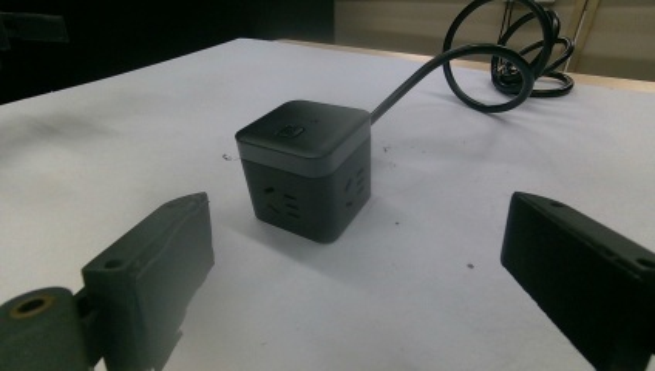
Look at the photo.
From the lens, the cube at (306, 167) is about 0.161 m away.
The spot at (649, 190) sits 0.203 m from the camera.
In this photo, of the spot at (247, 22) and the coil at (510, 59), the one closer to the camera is the coil at (510, 59).
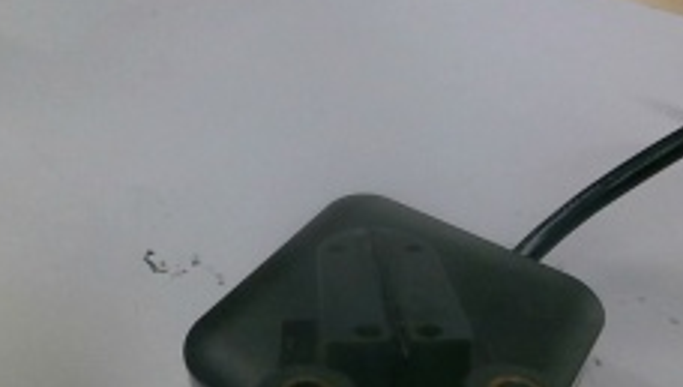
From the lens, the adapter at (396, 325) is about 0.081 m away.
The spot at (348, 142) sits 0.262 m from the camera.
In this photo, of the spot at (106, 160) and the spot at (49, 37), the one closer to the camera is the spot at (106, 160).
